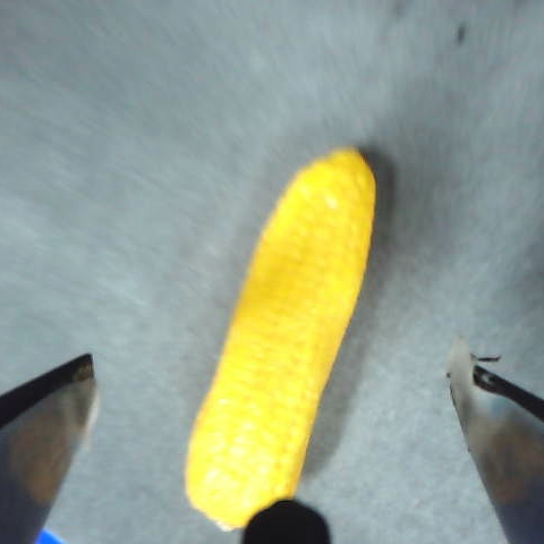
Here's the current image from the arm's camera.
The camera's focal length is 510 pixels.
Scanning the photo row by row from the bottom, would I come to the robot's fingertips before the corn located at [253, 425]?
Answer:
No.
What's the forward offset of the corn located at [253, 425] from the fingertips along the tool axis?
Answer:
0.7 in.
